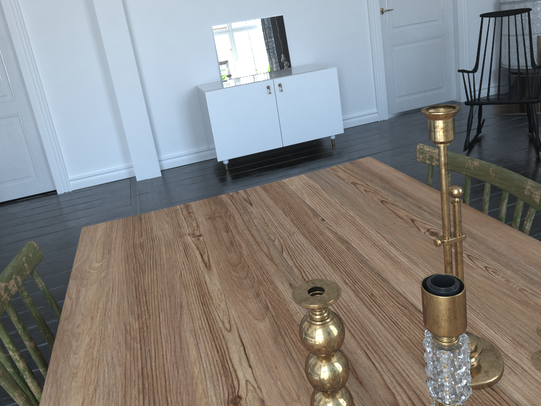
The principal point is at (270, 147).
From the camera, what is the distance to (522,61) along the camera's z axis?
4.82 m

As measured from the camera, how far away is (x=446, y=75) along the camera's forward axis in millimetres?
5210

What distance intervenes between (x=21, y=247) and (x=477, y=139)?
3624mm

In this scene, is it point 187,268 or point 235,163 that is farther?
point 235,163

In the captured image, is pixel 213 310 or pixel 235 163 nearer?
pixel 213 310

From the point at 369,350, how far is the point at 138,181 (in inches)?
145

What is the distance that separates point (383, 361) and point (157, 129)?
3.87m

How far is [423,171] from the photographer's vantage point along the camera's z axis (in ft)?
11.3

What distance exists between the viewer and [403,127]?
4.64 metres

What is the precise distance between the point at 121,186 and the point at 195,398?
143 inches

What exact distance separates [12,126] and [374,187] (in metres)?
3.70

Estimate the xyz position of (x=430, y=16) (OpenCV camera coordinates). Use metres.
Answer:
(1.72, -1.41, 4.99)

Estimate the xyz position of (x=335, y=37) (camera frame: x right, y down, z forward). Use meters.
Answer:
(0.65, -1.10, 4.68)

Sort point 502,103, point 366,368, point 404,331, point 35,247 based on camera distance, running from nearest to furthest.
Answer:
1. point 366,368
2. point 404,331
3. point 35,247
4. point 502,103

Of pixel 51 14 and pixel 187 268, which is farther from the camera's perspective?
pixel 51 14

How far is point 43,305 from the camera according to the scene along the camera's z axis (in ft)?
7.97

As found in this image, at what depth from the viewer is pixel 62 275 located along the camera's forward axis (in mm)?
2720

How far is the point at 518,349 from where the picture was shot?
0.73 meters

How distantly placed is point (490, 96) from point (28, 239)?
15.9 ft

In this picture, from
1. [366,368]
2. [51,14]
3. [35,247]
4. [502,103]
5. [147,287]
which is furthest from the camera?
[51,14]

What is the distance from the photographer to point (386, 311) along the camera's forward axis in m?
0.87

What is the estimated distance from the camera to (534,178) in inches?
119

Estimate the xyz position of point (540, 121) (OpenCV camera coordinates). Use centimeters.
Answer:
(241, -23, 416)
